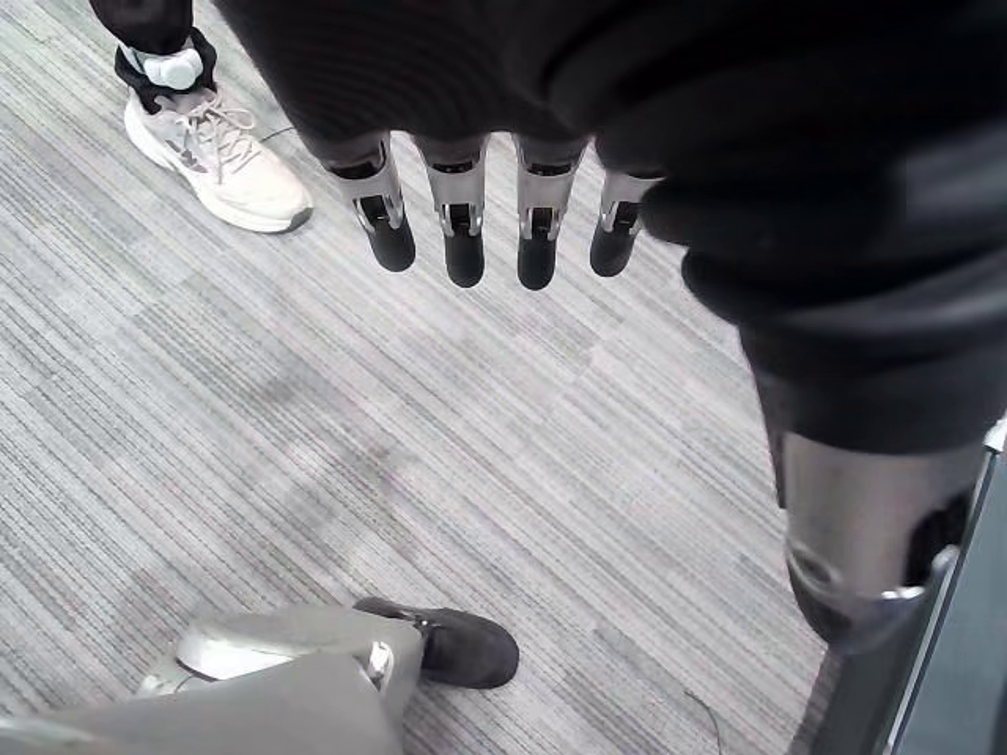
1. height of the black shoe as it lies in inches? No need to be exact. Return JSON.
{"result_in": 2}
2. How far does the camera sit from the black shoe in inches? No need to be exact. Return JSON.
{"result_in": 19}
